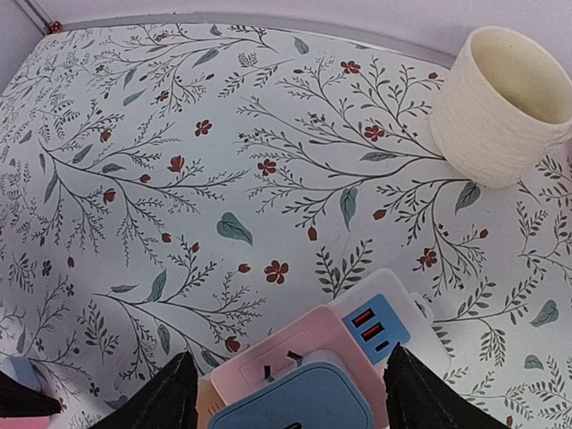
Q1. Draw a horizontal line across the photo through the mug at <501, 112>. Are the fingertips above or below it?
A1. Below.

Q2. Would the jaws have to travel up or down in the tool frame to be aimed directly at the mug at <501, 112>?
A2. Up.

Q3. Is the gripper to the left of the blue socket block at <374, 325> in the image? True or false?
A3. True.

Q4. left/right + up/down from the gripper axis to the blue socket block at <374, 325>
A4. 4.8 centimetres right / 4.1 centimetres down.

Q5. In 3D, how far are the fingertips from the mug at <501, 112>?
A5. 17.4 centimetres.

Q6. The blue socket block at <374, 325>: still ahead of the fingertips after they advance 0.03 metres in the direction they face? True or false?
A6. True.

